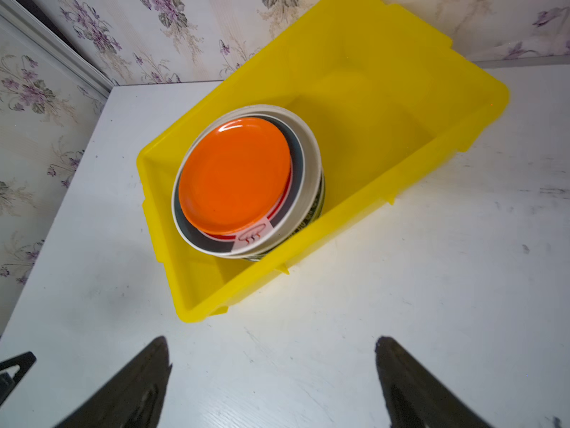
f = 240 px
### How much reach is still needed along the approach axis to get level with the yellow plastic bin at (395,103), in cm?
About 29.5 cm

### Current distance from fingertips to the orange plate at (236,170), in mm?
About 233 mm

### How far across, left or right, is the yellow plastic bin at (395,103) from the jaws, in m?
Right: 0.176 m

